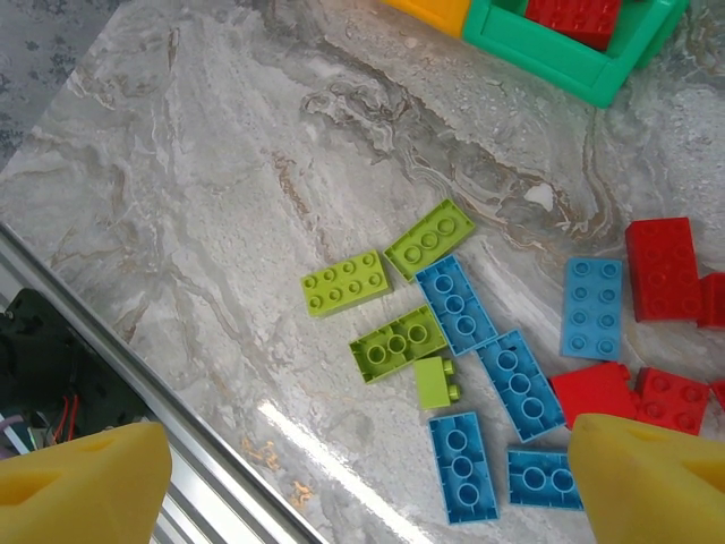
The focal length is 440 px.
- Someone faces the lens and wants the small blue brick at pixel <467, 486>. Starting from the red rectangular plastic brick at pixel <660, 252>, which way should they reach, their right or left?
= right
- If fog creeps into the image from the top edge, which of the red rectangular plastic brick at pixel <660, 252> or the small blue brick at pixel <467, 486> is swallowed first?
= the red rectangular plastic brick
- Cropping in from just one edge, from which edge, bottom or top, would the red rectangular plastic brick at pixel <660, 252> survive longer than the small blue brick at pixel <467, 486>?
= bottom
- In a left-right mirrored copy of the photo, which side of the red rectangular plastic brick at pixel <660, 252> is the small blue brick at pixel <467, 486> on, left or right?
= right
